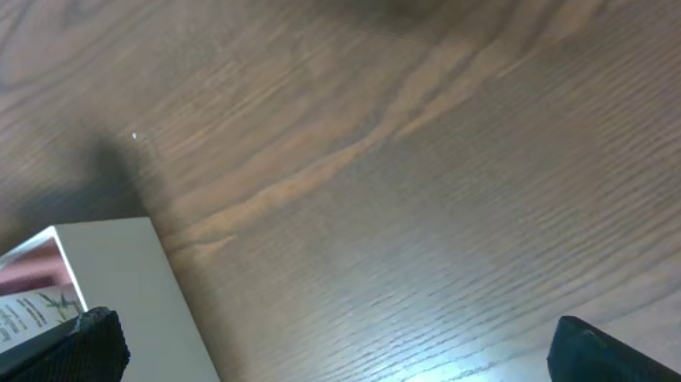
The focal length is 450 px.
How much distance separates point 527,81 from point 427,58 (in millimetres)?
66

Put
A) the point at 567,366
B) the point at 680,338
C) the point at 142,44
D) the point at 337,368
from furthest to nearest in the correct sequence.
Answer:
the point at 142,44 → the point at 337,368 → the point at 680,338 → the point at 567,366

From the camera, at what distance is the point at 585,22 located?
0.278 m

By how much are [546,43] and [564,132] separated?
2.29 inches

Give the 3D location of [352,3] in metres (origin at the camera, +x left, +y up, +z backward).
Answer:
(-0.009, 0.134, -0.316)

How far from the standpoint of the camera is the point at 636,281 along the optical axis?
0.272 meters

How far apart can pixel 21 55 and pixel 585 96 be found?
46.3cm

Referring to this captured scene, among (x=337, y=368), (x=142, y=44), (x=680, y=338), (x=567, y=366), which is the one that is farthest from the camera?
(x=142, y=44)

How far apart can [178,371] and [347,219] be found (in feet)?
0.519

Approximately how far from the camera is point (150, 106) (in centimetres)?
36.0

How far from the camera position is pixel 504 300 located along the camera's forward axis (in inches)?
11.49

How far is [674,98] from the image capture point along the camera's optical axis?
0.266 meters

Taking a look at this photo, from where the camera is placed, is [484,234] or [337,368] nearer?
[484,234]

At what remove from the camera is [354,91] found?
1.038 ft

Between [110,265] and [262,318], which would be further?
[262,318]

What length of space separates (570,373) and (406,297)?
0.223m

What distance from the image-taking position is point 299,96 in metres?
0.327

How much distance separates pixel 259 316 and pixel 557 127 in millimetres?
246

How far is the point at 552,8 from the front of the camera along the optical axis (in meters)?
0.283

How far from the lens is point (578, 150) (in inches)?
11.02

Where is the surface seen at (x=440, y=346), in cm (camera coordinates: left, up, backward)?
(-6.7, -10.5, -30.2)

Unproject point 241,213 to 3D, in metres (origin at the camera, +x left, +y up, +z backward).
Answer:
(0.076, -0.017, -0.340)

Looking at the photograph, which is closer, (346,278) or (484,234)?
(484,234)
